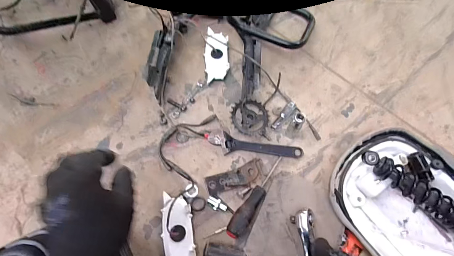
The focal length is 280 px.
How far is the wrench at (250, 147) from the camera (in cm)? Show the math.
Opposite edges: (205, 136), (300, 157)
Real span across the line of sight: about 20.4 cm
Span in pixels = sqrt((300 - 205)^2 + (157 - 136)^2) = 97 px
Depth = focal length * real span / span in pixels = 280 * 20.4 / 97 = 58.9 cm
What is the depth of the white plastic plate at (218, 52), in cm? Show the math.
Opposite edges: (208, 26), (211, 82)
Real span across the line of sight: about 13.2 cm
Span in pixels = sqrt((211 - 208)^2 + (82 - 26)^2) = 56 px
Depth = focal length * real span / span in pixels = 280 * 13.2 / 56 = 66.0 cm
